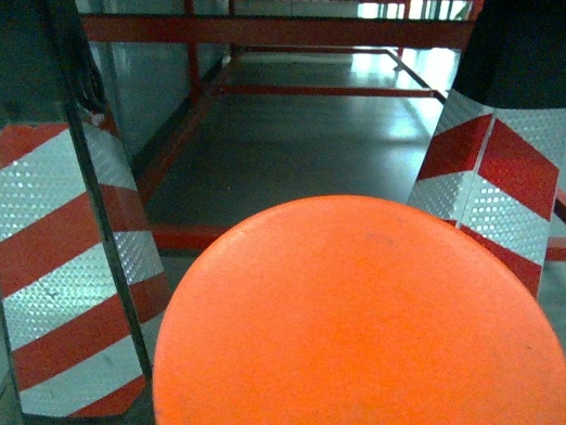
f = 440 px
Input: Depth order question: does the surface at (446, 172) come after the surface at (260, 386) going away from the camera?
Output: yes
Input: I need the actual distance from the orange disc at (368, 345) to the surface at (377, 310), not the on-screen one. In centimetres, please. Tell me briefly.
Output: About 0.5 cm apart.
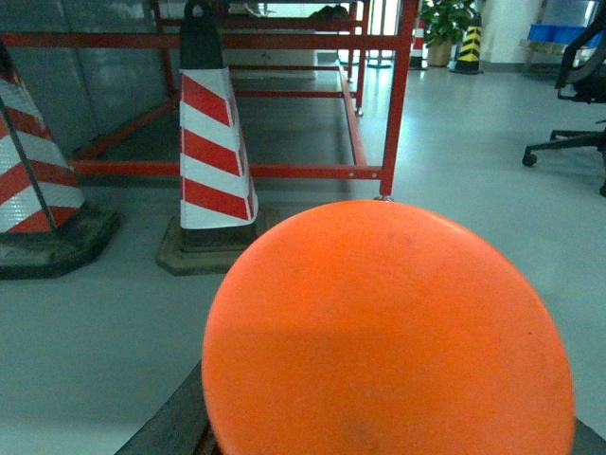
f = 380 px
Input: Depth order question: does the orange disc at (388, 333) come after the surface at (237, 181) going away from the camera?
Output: no
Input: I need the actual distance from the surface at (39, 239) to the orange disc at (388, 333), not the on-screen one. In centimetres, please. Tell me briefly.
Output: About 125.1 cm apart.
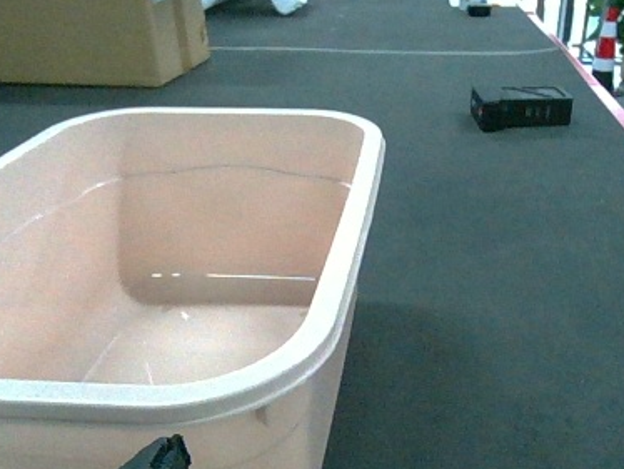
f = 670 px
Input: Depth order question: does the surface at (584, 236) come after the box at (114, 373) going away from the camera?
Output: yes
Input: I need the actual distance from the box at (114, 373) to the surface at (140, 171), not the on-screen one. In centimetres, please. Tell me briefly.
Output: About 15.4 cm apart.
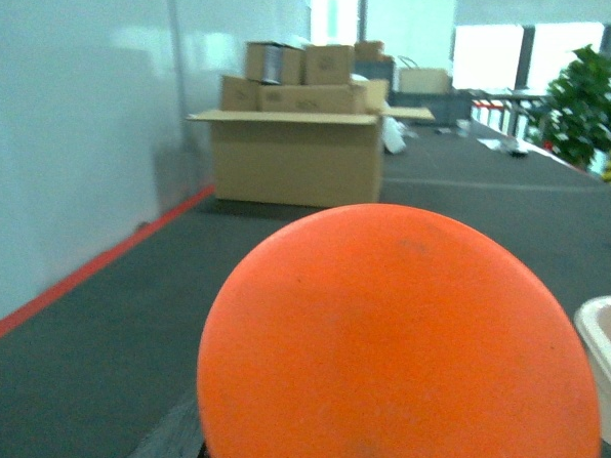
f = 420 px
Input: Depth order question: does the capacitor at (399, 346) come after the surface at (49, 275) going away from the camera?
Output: no
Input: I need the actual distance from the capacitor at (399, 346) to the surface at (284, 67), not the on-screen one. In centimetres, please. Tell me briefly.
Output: About 112.2 cm apart.
